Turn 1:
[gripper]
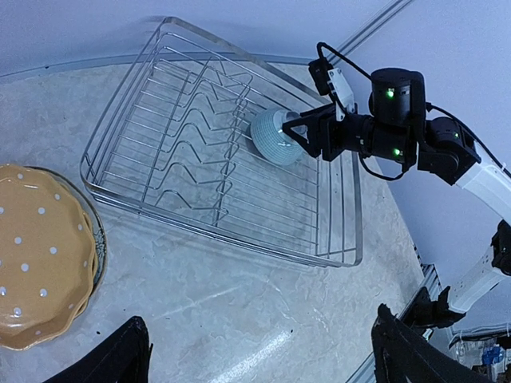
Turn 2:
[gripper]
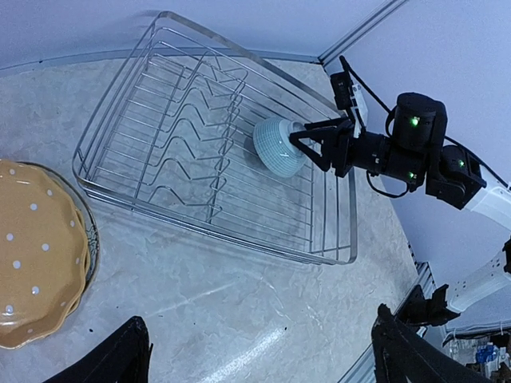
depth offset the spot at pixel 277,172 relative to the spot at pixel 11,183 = 234 mm
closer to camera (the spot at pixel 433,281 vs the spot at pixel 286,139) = the spot at pixel 286,139
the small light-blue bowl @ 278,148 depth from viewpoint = 435 mm
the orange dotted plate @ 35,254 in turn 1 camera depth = 224 mm
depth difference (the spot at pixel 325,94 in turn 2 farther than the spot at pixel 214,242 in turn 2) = 329 mm
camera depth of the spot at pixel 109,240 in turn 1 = 329 mm
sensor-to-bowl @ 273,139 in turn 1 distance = 463 mm
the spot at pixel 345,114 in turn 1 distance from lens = 376 mm
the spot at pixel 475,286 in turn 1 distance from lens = 437 mm
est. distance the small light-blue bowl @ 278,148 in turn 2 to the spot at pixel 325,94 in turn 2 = 397 mm
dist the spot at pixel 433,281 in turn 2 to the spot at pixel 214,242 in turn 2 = 761 mm
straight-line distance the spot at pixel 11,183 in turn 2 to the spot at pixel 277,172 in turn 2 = 384 mm
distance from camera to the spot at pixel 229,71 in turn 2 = 549 mm
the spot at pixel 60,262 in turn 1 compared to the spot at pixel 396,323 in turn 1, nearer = the spot at pixel 396,323 in turn 1
